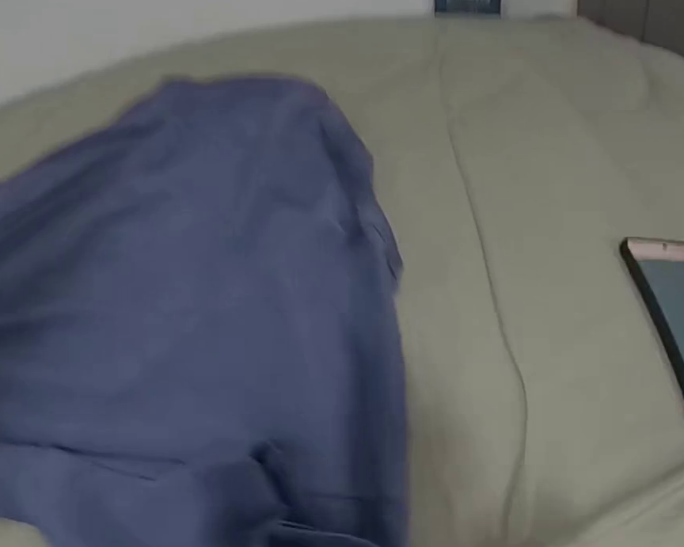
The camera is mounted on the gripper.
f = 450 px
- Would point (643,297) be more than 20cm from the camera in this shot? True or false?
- True.
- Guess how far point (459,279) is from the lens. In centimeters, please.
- Around 28.1cm.
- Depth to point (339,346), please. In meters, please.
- Close to 0.231m.
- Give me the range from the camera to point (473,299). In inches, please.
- 10.5in.
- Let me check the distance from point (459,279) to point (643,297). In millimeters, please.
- I'd say 130mm.
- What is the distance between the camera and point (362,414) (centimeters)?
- Somewhere near 20.7cm.
